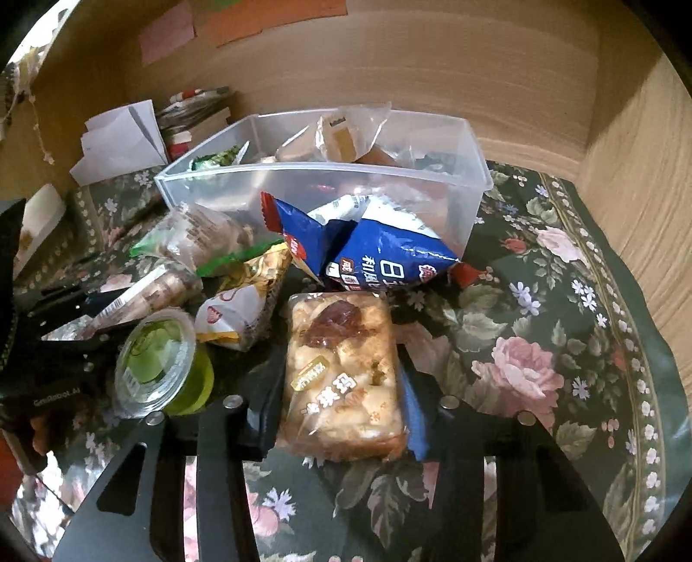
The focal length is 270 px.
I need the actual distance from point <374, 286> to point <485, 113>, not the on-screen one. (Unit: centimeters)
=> 29.2 centimeters
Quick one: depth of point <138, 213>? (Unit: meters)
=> 0.261 meters
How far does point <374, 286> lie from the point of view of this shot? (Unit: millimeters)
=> 120 millimeters
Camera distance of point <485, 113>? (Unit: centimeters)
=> 23.9 centimeters
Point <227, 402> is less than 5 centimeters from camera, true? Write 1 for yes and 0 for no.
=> 0
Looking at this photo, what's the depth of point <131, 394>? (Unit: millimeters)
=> 89 millimeters
